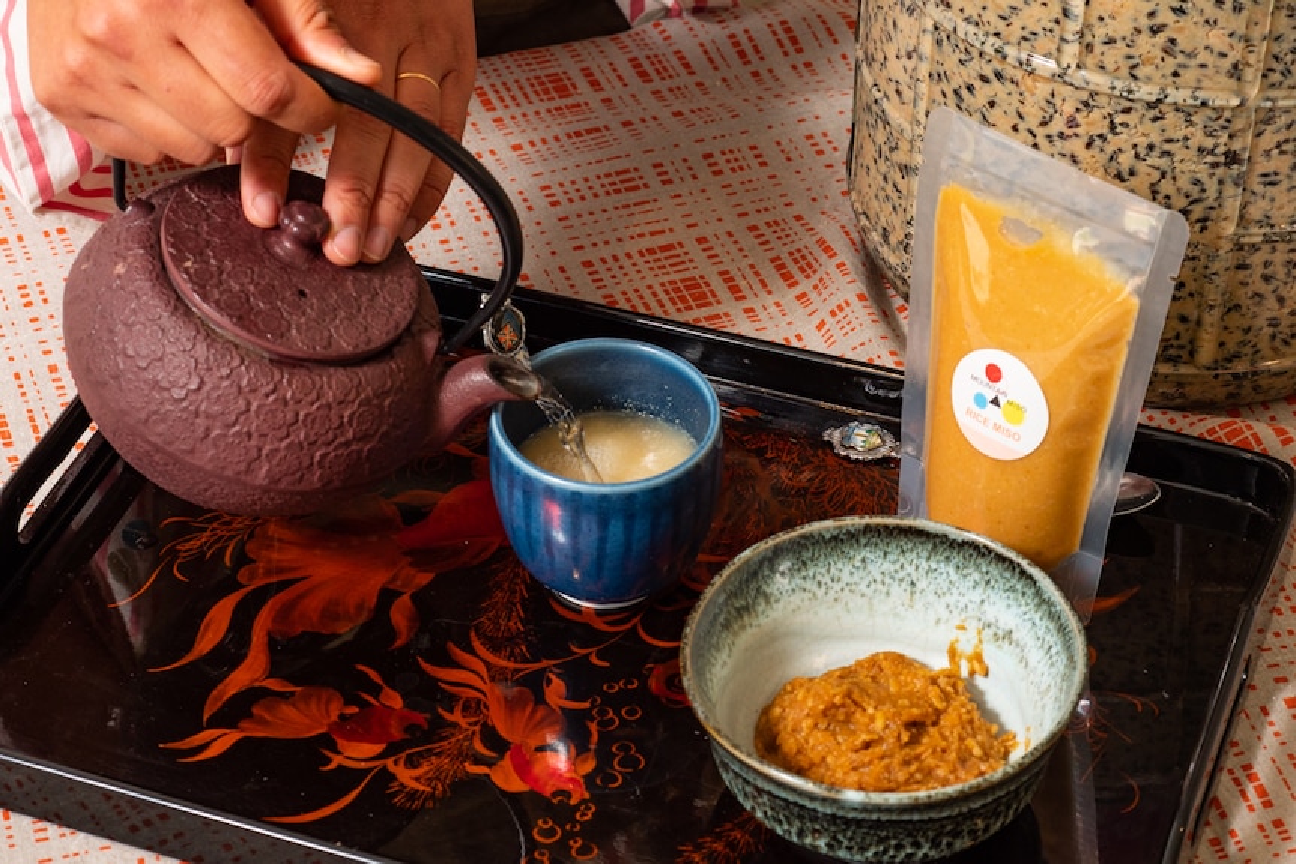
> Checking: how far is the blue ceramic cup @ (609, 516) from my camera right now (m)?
0.805 m
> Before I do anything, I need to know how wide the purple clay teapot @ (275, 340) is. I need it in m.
0.149 m
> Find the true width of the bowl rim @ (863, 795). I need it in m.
0.122 m
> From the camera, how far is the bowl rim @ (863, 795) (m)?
0.717 m
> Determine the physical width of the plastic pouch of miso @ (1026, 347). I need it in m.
0.085 m
